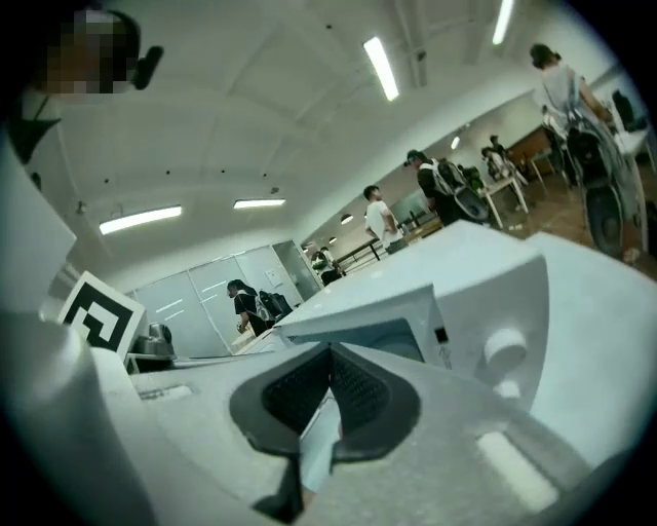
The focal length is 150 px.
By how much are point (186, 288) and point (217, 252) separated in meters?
1.059

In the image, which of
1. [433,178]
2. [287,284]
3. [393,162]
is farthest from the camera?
[287,284]

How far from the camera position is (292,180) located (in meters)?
4.072

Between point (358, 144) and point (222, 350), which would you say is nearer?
point (222, 350)

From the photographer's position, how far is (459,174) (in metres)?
1.374

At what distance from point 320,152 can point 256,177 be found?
1778 mm

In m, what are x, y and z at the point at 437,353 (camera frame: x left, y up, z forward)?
(-0.134, -0.110, 0.154)

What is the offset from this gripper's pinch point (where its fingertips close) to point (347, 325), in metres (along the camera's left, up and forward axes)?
(-0.034, -0.037, 0.119)

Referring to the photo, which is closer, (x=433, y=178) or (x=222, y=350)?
(x=433, y=178)

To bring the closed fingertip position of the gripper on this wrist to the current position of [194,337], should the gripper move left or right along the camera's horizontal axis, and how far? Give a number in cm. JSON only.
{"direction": "left", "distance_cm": 245.8}

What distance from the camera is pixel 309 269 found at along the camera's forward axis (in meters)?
4.937

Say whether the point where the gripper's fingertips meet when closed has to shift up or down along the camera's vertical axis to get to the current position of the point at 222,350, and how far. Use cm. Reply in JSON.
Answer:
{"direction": "down", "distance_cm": 155.8}

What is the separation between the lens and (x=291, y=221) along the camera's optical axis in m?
5.074

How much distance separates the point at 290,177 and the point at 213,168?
2082mm

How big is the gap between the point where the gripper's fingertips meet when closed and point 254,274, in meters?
3.851

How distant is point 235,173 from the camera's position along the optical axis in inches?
107.27

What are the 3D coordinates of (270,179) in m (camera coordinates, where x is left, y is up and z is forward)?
(1.537, 2.243, 3.573)

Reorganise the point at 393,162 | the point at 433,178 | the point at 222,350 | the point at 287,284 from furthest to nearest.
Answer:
1. the point at 287,284
2. the point at 393,162
3. the point at 222,350
4. the point at 433,178

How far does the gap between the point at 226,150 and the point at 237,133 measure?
39.2 centimetres

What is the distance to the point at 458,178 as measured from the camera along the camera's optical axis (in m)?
1.376

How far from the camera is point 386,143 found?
9.729 ft

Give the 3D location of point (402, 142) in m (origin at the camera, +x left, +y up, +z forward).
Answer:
(-1.675, 2.823, 2.795)

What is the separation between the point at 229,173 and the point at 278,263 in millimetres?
2521

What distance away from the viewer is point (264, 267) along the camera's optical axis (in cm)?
378.7

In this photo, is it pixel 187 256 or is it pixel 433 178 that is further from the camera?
pixel 187 256

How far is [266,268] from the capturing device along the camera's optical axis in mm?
3816

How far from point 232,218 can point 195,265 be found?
1622 mm
